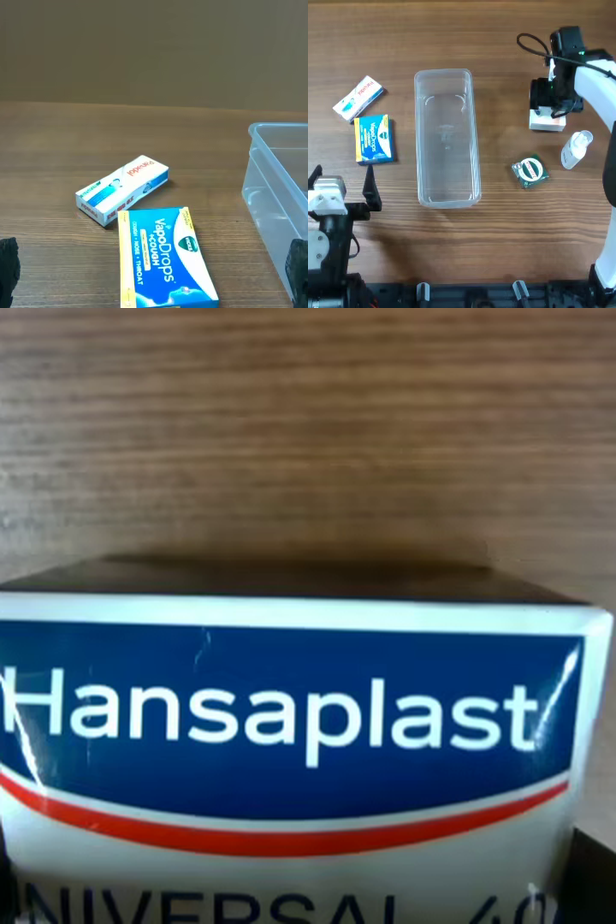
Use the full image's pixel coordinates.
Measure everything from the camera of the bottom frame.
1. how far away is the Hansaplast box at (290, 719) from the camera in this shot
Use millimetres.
About 64 millimetres.
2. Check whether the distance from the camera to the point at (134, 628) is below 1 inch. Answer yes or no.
no
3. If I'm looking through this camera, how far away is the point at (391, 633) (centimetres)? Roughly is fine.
Roughly 6 centimetres from the viewpoint.
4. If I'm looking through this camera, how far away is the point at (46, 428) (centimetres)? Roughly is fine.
Around 10 centimetres.
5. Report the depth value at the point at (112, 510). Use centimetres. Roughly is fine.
Roughly 10 centimetres.
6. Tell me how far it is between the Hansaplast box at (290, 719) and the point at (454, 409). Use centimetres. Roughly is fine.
Roughly 6 centimetres.
